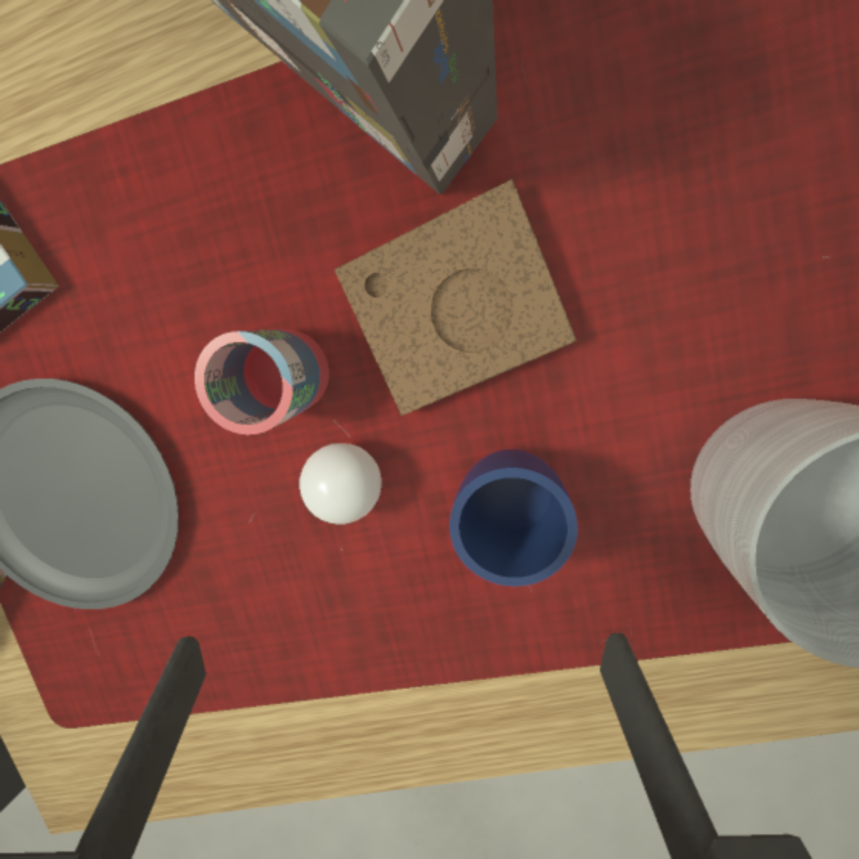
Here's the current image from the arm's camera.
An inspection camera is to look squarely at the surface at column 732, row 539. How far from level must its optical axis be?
1°.
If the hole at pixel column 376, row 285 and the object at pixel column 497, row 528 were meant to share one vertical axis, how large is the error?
13.1 cm.
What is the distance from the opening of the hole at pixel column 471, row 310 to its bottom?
0.4 cm.
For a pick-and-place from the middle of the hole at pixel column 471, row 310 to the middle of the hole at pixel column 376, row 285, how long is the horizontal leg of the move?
4.9 cm.
